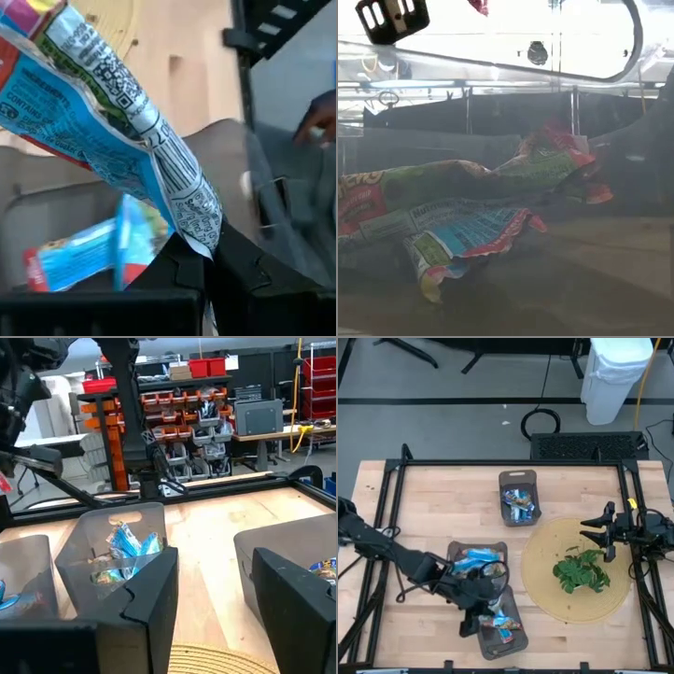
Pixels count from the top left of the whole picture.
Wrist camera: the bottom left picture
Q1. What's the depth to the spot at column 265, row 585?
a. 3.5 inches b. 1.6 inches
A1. a.

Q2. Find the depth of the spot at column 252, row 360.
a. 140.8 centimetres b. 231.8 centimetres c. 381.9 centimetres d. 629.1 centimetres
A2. c.

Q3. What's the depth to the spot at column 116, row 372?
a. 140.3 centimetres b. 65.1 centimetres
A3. b.

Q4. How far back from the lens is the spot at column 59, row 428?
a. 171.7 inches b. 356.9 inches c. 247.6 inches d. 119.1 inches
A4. a.

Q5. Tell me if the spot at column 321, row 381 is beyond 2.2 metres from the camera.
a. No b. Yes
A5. b.

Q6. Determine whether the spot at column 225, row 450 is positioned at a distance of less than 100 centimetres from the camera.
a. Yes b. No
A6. b.

